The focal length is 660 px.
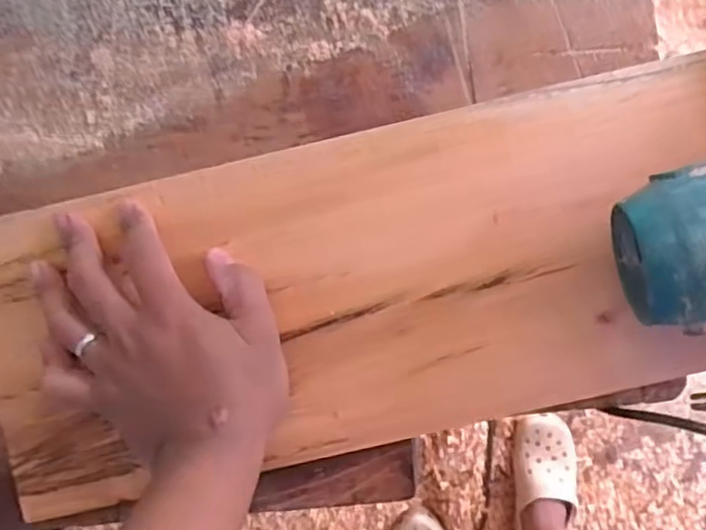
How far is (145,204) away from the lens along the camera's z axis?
1.423 feet

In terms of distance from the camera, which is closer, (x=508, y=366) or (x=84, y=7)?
(x=508, y=366)

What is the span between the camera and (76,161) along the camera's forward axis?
46.4cm

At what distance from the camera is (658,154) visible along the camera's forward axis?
1.290ft

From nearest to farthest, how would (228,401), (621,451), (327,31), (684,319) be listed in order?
(684,319) < (228,401) < (327,31) < (621,451)

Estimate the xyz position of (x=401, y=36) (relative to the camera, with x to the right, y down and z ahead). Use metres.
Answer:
(0.032, -0.148, 0.425)

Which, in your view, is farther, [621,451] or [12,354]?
[621,451]

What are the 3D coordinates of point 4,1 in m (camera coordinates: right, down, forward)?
(-0.232, -0.178, 0.470)

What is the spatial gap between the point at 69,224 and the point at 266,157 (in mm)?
129

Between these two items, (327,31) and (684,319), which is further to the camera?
(327,31)

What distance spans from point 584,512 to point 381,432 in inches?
36.35

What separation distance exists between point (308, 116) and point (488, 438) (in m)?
0.866

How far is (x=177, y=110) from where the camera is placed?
454mm

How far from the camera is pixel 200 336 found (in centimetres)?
39.4

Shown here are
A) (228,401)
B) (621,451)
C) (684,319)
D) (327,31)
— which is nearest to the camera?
(684,319)

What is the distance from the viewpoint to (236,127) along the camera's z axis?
446 mm

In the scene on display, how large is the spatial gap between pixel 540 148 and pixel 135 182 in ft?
0.878

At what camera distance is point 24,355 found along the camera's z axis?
0.468m

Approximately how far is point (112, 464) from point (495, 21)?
1.235 feet

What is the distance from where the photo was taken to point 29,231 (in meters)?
0.453

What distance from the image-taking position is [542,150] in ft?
1.303

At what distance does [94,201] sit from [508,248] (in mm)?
266

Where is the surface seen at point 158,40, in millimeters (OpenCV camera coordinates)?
(-127, -148, 452)
